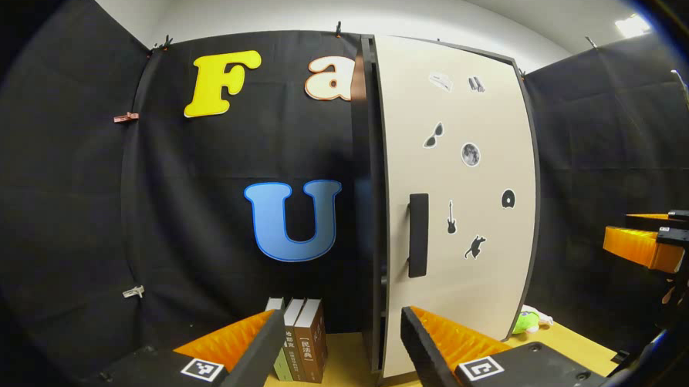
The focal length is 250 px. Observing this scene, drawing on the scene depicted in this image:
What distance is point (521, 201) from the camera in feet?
1.346

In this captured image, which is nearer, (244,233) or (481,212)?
(481,212)

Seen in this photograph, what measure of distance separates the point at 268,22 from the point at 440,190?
3.433 ft

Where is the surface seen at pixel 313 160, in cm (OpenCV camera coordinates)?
(-10.4, -12.6, 82.0)

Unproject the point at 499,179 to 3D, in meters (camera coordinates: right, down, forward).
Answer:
(0.294, -0.031, 0.402)

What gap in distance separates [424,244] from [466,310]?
21.2 cm

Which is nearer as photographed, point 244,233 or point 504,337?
point 504,337

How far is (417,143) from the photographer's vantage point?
379 millimetres

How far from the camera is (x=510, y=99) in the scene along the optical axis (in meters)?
0.405

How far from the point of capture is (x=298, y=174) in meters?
0.812

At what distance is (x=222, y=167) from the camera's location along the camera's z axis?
0.756 meters

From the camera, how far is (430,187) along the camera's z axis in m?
0.384

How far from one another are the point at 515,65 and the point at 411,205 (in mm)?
483

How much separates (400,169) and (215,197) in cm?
64.4

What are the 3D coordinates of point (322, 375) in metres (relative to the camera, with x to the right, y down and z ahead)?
(-0.060, 0.577, 0.507)

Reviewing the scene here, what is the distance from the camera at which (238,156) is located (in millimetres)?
768

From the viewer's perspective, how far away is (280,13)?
2.604 ft

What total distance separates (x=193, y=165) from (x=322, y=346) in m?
0.769

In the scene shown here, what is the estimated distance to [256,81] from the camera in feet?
2.553

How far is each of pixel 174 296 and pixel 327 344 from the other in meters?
0.583
